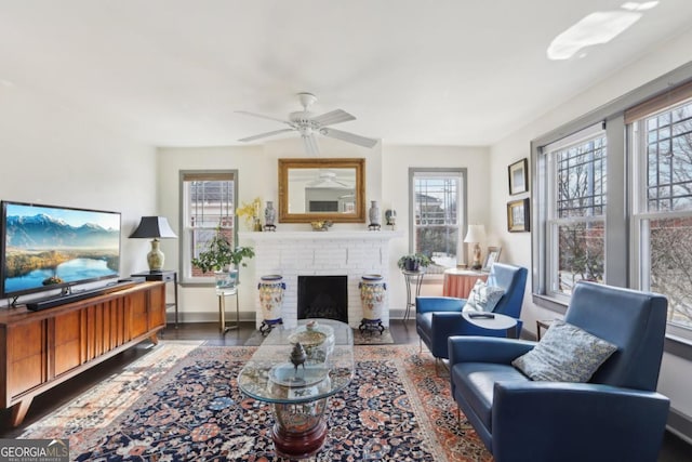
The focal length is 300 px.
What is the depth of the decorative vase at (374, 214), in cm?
402.3
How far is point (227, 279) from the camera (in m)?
3.898
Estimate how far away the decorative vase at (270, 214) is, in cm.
403.9
